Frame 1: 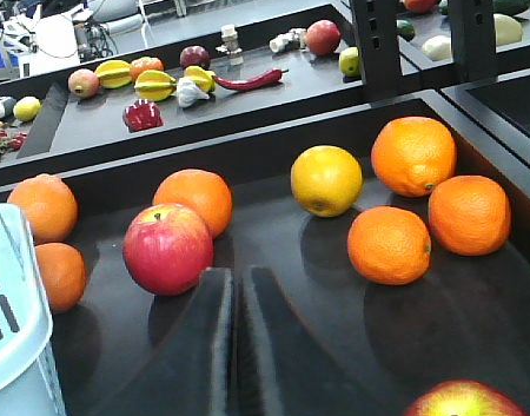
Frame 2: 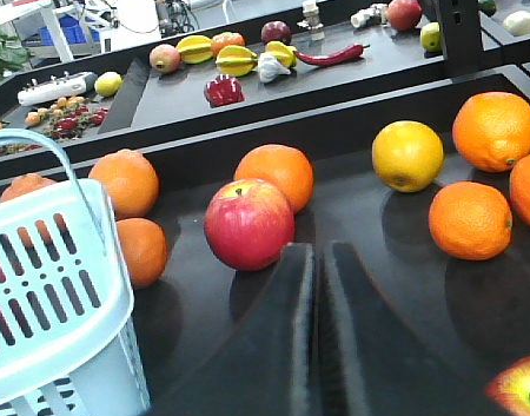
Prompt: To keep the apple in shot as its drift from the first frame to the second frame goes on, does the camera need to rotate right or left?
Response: right

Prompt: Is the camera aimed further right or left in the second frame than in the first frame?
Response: left

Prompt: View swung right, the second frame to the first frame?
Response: yes

